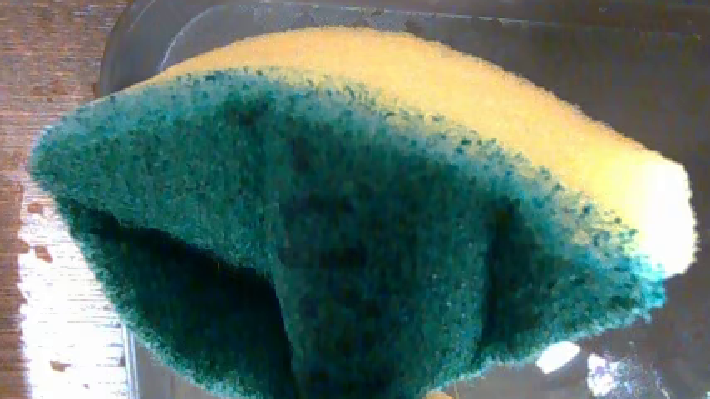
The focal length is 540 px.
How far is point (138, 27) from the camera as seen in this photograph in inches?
6.88

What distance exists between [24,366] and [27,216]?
74 mm

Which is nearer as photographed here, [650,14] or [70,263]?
[650,14]

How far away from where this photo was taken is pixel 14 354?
0.232 metres

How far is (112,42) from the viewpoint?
177mm

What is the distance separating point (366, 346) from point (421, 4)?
13.6cm

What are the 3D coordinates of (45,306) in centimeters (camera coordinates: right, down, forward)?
(-12.7, 4.4, 22.2)

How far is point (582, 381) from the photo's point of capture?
24.0 centimetres

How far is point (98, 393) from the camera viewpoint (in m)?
0.241

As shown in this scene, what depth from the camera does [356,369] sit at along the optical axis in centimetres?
6.9

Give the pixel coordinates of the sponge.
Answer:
(363, 205)

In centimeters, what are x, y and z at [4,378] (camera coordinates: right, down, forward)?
(-15.4, 7.9, 23.7)

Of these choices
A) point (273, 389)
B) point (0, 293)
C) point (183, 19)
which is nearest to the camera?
point (273, 389)

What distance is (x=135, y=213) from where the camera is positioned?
7.0 centimetres

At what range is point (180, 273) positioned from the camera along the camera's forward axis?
0.250 ft

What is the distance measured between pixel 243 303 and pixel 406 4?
129 mm

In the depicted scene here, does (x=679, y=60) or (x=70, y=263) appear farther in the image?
(x=70, y=263)
